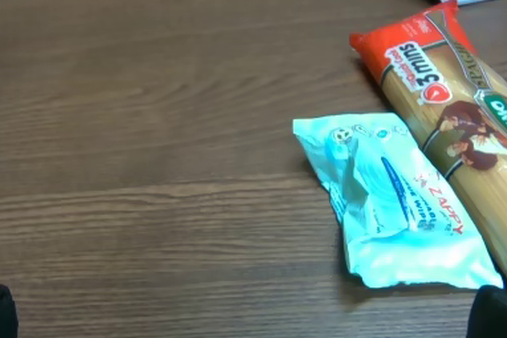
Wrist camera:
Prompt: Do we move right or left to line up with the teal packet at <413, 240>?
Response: right

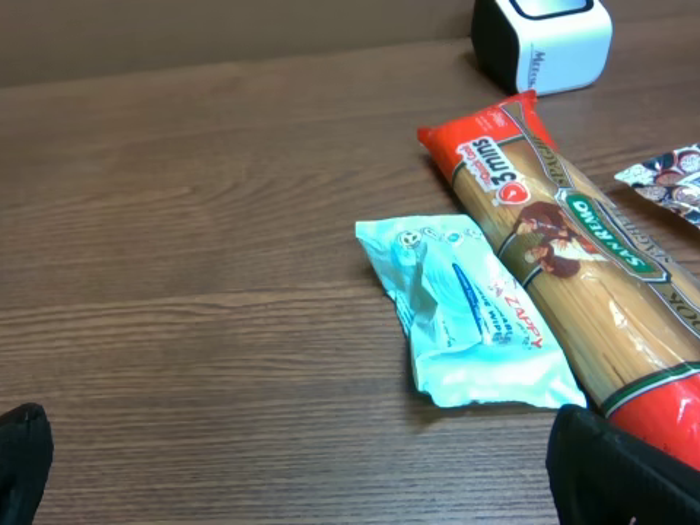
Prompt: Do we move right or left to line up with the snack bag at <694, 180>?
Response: right

